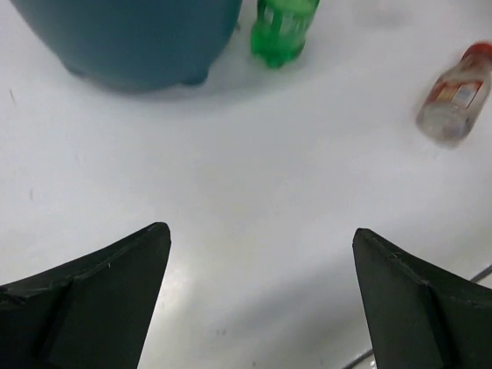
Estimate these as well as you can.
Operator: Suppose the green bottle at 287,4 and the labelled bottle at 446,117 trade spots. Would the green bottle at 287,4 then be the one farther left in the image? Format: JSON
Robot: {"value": "no"}
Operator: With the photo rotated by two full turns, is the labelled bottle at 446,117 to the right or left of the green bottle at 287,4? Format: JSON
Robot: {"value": "right"}
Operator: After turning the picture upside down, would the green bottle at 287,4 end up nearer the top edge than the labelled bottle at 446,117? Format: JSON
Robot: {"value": "no"}
